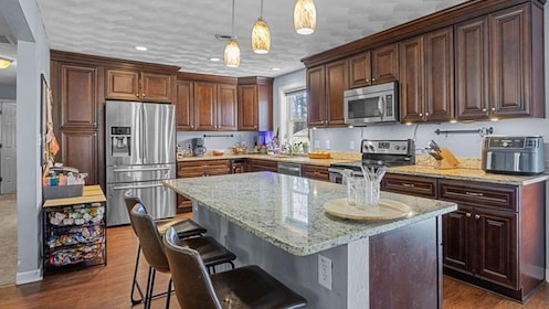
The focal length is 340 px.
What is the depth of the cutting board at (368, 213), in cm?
146.9
